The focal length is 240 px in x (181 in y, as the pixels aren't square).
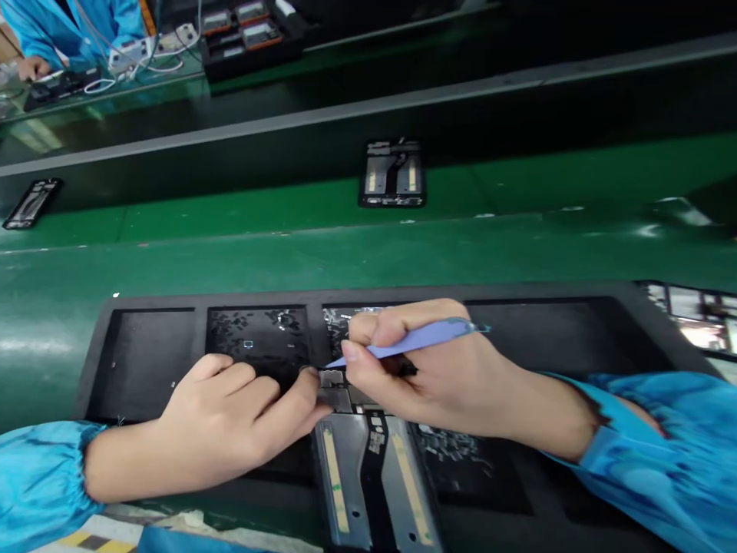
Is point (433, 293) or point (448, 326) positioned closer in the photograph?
point (448, 326)

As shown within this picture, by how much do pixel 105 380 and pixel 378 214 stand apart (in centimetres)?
42.9

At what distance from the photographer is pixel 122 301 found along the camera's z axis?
0.629 ft

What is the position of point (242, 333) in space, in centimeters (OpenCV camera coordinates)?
(-11.6, 8.2, 23.9)

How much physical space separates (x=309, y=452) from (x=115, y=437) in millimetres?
152

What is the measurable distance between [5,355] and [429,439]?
48.7 cm

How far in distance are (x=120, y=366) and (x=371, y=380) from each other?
0.819 feet

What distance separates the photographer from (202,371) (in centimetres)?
14.9

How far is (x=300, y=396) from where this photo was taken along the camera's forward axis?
0.547 feet

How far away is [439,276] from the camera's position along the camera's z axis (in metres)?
0.338

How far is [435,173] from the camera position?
43.4 cm

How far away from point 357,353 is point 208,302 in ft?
0.517

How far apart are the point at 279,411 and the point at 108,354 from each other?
21.6 cm

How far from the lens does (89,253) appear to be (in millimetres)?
228

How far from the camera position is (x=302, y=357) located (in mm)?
246

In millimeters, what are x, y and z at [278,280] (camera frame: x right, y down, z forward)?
(-92, 6, 287)

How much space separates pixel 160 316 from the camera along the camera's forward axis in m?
0.217

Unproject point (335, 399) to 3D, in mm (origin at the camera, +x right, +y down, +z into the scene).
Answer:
(-21, 132, 216)

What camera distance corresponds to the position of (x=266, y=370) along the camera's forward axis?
0.231m
